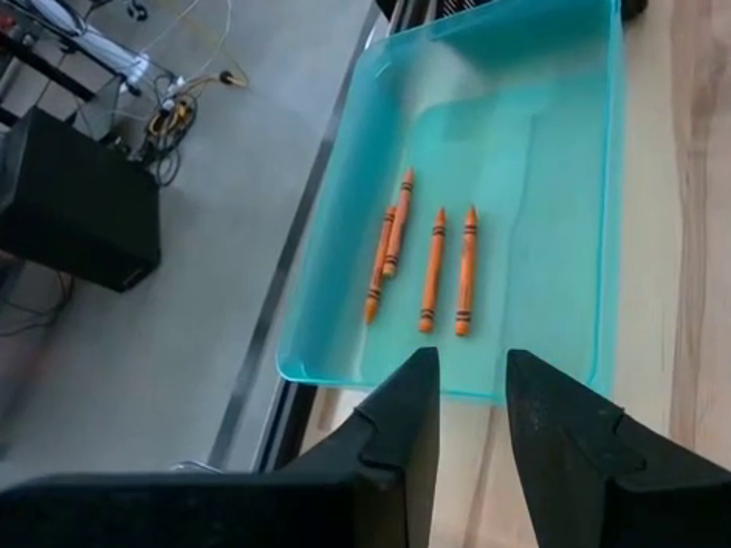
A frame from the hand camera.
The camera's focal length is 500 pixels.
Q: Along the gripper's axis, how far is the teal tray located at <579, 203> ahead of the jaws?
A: ~21 centimeters
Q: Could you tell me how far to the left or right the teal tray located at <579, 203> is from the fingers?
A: 8 centimeters right
